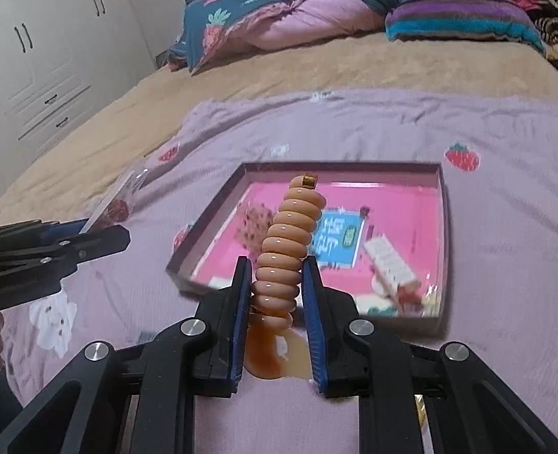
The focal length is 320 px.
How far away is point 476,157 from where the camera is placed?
405mm

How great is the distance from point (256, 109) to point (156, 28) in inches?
97.37

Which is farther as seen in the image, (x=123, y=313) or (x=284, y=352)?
(x=123, y=313)

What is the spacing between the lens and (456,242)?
0.321 m

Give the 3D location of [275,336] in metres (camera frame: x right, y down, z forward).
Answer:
(-0.001, 0.039, 0.109)

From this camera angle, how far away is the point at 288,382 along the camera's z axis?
268 mm

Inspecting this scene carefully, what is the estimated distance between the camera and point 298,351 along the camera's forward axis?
0.349 ft

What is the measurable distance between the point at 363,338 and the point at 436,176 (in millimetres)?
376

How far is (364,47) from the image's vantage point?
3.151ft

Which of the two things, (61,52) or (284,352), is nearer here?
(284,352)

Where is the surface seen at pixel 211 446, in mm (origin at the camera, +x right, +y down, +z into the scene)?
(-59, 201, 233)

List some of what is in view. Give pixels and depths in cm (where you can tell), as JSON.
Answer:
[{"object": "lace bow", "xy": [253, 225]}, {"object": "peach spiral hair tie", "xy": [287, 246]}, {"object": "tray", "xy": [444, 231], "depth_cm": 30.7}]

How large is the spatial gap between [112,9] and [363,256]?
297.3cm

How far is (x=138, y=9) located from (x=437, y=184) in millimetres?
3036

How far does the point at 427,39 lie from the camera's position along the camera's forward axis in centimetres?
90.2

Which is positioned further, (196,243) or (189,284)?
(196,243)

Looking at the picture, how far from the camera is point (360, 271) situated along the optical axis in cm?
33.7

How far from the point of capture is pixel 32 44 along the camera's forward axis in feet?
4.821
